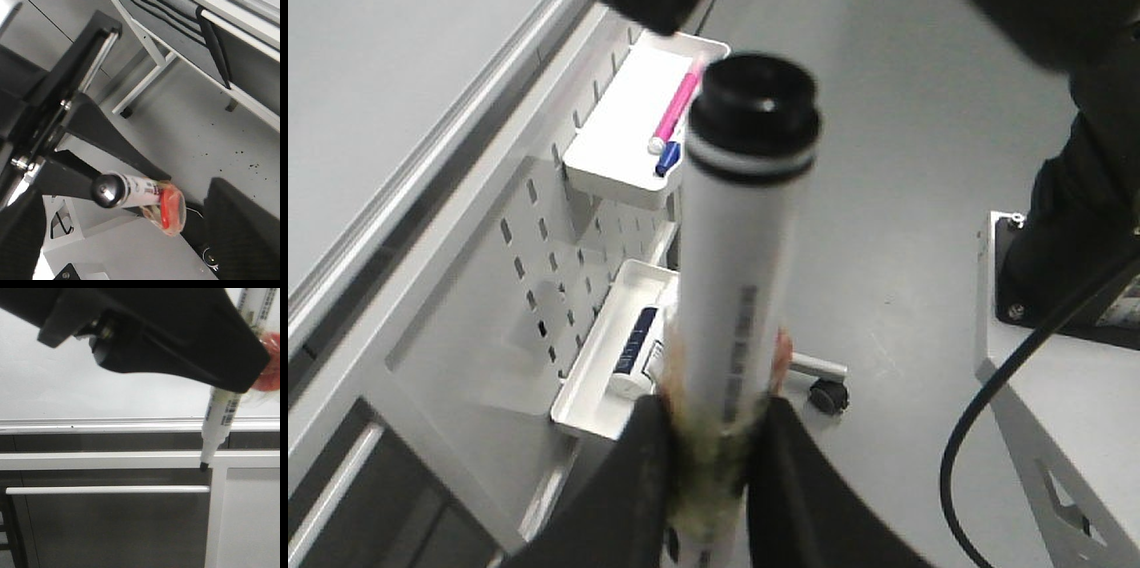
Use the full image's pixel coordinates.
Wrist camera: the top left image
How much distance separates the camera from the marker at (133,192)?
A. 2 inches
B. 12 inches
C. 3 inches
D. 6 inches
D. 6 inches
